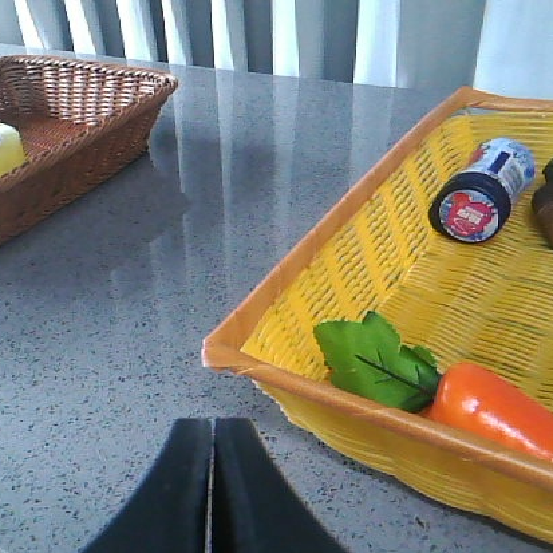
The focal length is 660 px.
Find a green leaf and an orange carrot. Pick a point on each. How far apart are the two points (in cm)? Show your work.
Green leaf: pixel (392, 374), depth ≈ 32.2 cm
Orange carrot: pixel (476, 401), depth ≈ 29.4 cm
Offset across the image ≈ 3.0 cm
Depth offset = 32.2 - 29.4 = 2.8 cm
Straight-line distance = √(offset across the image² + depth offset²) = √(3.0² + 2.8²) = 4.1 cm
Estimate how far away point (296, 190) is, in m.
0.59
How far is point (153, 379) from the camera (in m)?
0.40
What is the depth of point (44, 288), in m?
0.49
